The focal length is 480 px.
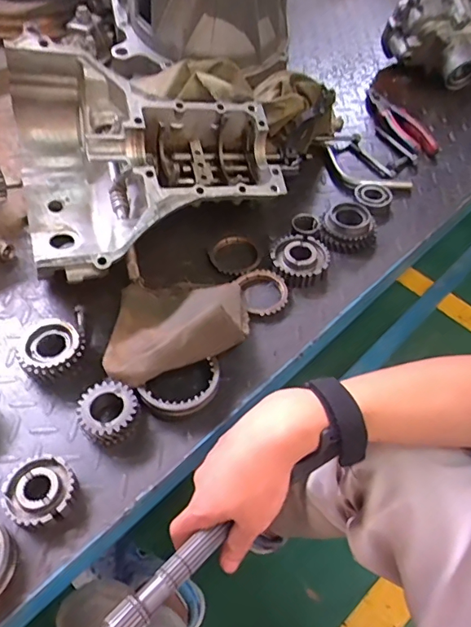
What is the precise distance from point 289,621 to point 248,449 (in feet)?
2.760

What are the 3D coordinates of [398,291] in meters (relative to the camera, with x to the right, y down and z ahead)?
(0.508, -0.067, 1.496)

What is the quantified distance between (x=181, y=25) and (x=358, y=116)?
1.082 ft

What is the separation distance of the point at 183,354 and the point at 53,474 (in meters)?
0.153

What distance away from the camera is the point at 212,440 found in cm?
45.2

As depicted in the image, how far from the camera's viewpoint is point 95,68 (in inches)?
22.11

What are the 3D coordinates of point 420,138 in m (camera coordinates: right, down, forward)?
(0.290, -0.275, 0.752)

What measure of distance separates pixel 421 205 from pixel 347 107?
0.260 meters

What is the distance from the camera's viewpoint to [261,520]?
1.182 feet

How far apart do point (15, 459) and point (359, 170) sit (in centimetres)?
59.8

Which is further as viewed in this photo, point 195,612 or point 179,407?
point 195,612

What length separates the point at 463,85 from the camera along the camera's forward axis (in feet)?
2.774

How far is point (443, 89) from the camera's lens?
0.864m

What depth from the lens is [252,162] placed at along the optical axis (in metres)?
0.640

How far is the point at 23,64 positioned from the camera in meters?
0.558

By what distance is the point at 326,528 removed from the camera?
53.2 centimetres

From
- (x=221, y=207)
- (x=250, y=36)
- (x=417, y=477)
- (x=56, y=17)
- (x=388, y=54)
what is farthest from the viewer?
(x=56, y=17)

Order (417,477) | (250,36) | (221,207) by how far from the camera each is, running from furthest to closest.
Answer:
(250,36) > (221,207) > (417,477)

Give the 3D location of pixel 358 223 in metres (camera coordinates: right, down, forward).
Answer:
(0.156, -0.115, 0.613)

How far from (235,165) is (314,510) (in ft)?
1.439

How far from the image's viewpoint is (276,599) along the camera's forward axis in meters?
1.002

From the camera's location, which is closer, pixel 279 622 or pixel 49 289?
pixel 49 289

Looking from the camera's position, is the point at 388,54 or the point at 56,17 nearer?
the point at 388,54
